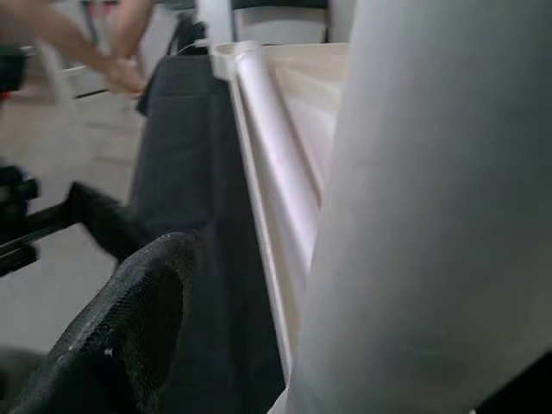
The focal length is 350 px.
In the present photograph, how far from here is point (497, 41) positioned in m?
0.03

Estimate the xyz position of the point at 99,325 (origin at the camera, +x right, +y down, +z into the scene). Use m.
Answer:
(-0.032, 0.022, 0.062)

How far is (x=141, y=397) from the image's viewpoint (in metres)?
0.07

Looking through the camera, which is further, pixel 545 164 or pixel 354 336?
pixel 354 336

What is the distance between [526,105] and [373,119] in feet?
0.05

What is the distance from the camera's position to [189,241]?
0.10 meters

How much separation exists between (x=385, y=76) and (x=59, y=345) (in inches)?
2.71

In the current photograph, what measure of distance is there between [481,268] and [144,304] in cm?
5.9

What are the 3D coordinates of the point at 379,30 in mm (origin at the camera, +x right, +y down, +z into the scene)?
(12, -20, 40)

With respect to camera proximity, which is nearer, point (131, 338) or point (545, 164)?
point (545, 164)

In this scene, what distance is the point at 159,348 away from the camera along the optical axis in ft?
0.23

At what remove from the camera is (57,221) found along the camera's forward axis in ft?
0.66

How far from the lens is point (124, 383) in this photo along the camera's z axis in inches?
2.46

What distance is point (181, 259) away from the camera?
84 millimetres

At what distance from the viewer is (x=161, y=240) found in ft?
0.30

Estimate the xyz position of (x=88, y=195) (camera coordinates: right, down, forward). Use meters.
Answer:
(-0.107, -0.005, 0.197)

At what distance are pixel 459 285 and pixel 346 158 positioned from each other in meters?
0.02

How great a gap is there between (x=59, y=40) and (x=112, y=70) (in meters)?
0.20

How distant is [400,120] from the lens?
0.04 metres
